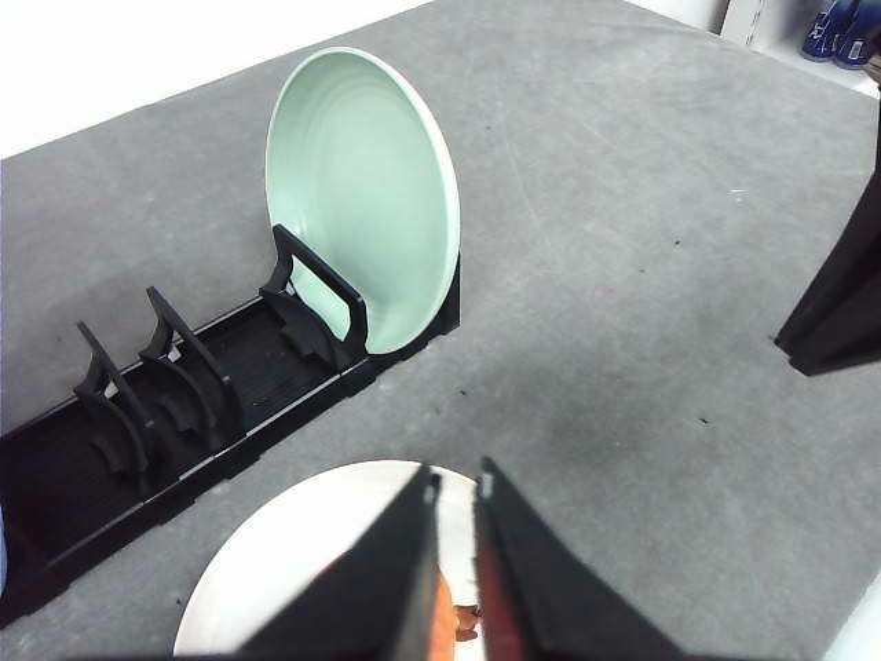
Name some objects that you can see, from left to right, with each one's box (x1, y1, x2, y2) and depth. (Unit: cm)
1. black dish rack: [0, 226, 460, 627]; 38.9 cm
2. white plate: [173, 460, 485, 661]; 36.3 cm
3. light green plate: [266, 48, 460, 354]; 43.9 cm

